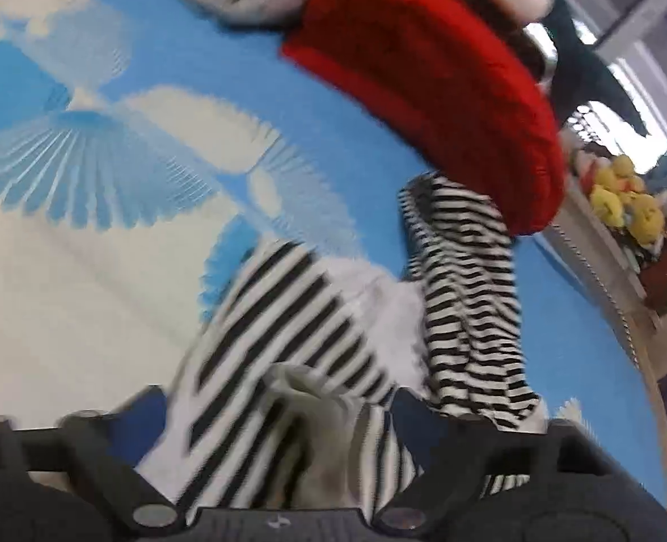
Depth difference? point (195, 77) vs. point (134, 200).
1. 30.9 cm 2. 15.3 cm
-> 2
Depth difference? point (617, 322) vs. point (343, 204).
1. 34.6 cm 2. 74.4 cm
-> 2
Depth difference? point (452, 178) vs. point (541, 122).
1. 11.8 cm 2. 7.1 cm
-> 1
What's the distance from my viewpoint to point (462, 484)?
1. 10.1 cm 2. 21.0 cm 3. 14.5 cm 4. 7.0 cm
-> 4
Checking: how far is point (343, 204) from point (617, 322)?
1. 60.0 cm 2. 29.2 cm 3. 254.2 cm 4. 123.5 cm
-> 4
